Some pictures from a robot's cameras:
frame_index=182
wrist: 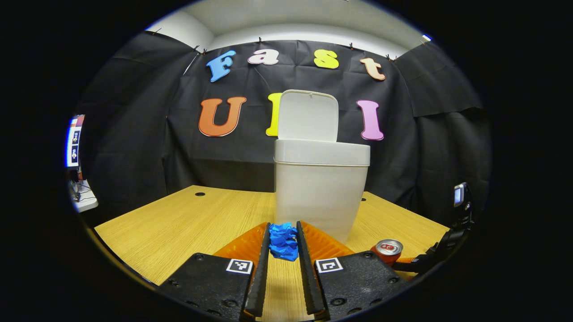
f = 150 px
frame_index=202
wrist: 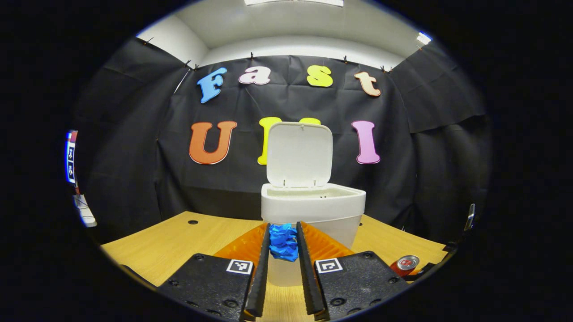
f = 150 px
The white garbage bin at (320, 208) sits 20 cm from the camera.
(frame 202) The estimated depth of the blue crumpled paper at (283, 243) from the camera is 12 cm.
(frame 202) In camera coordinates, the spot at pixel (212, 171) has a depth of 72 cm.
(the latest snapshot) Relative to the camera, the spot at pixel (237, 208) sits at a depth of 72 cm.
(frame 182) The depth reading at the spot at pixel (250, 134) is 77 cm.
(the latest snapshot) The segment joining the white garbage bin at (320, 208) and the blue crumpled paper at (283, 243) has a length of 10 cm.
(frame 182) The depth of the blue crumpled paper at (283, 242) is 12 cm.
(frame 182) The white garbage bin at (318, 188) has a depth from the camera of 23 cm.
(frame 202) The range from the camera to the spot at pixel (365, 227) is 54 cm.
